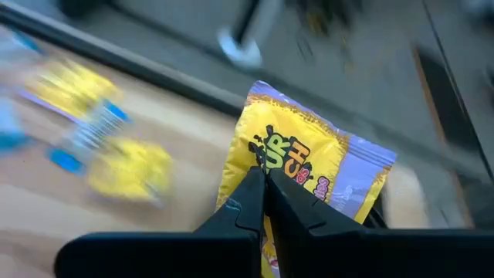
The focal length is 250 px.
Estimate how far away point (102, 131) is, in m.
0.302
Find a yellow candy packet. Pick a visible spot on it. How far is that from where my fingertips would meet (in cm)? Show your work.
Where the fingertips would meet: at (270, 180), depth ≈ 10.9 cm
Yellow candy packet: at (287, 139), depth ≈ 11.8 cm
Forward = object depth - fingertip depth = 11.8 - 10.9 = 0.9 cm
Right of the fingertips ≈ 0.9 cm
Down from the fingertips ≈ -1.7 cm
Distance = √(forward² + right² + down²) = √(0.9² + 0.9² + (-1.7)²) = 2.1 cm
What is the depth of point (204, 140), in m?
0.353
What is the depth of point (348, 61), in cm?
222.6
